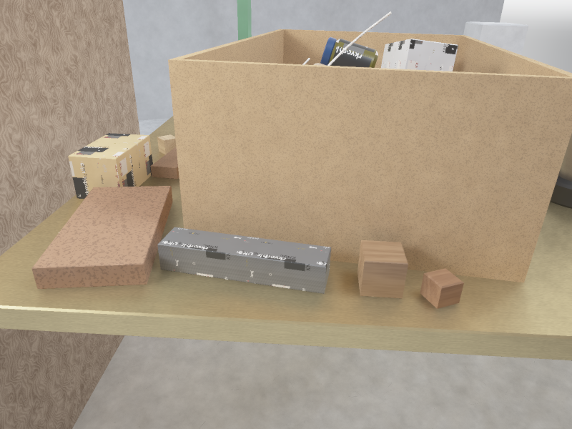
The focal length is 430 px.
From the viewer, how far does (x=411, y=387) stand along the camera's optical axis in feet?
4.027

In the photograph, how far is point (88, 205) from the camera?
57.8cm

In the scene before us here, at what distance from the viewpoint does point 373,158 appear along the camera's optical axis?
1.492 ft

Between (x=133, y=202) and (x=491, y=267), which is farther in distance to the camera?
(x=133, y=202)

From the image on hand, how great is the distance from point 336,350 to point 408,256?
0.935 m

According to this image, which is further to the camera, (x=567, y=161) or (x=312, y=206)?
(x=567, y=161)

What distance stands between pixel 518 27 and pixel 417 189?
142.1cm

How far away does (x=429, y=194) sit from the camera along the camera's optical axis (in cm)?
46.1

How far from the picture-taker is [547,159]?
0.424m

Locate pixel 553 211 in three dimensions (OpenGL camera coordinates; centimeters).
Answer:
(40.4, 0.4, -65.4)

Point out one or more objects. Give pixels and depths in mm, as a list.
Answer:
- block [382, 269]: 439 mm
- cube [441, 288]: 427 mm
- box [111, 163]: 628 mm

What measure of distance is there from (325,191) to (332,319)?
5.54 inches

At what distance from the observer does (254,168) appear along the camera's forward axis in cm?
48.5

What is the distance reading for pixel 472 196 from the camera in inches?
17.86

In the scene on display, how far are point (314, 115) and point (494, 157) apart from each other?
0.604ft

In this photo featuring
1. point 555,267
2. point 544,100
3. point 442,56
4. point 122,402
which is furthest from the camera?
point 122,402

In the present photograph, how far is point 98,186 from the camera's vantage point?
0.647 meters

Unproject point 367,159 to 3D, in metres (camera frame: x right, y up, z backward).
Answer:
(0.086, 0.058, -0.457)
